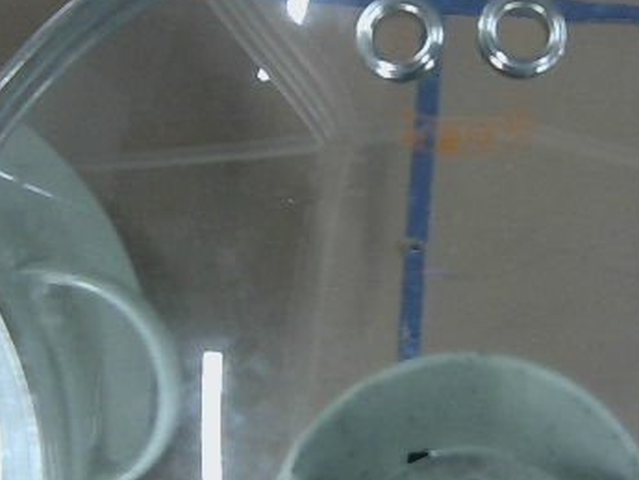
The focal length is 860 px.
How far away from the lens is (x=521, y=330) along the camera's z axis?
0.380 metres

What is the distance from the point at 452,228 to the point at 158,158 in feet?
0.423

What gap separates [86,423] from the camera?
288 mm

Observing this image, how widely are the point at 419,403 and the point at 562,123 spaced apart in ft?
0.803

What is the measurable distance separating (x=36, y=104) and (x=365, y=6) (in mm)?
196

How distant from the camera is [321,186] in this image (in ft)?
1.173

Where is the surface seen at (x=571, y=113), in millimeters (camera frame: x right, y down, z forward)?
(110, -55, 367)

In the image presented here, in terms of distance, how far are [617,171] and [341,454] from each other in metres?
0.258

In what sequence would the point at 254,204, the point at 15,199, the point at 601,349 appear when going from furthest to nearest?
1. the point at 601,349
2. the point at 254,204
3. the point at 15,199

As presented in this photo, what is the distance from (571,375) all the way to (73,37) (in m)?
0.277

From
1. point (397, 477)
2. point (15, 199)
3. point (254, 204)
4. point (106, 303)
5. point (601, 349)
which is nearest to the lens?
point (397, 477)

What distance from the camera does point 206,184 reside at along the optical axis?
34.9 centimetres

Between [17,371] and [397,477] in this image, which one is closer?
[397,477]

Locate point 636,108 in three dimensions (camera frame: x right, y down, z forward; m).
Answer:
(0.138, -0.057, 0.364)

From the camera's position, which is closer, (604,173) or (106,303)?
(106,303)

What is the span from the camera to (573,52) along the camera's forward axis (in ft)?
1.192

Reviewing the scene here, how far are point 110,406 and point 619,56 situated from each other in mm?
249

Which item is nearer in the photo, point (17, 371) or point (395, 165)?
point (17, 371)

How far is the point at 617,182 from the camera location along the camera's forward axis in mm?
369

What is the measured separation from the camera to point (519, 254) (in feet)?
1.235

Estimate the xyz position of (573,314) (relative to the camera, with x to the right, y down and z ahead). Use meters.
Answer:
(0.113, 0.033, 0.378)

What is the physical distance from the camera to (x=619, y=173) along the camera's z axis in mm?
369

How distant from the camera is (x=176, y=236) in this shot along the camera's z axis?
13.63 inches
